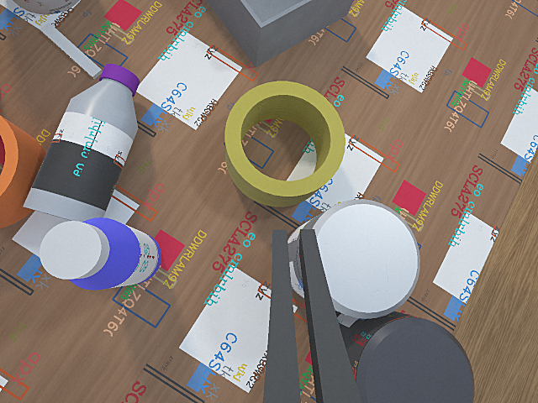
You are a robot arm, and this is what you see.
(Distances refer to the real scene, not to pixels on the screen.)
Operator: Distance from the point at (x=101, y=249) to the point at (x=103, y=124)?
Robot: About 12.9 cm
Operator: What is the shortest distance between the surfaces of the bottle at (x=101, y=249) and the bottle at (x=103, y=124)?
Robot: About 1.1 cm
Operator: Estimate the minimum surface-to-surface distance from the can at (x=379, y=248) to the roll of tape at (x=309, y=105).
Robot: About 2.0 cm
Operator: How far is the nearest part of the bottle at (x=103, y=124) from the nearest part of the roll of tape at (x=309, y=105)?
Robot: About 7.6 cm
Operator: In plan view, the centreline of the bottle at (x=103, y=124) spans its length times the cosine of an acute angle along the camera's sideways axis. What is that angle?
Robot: About 74 degrees
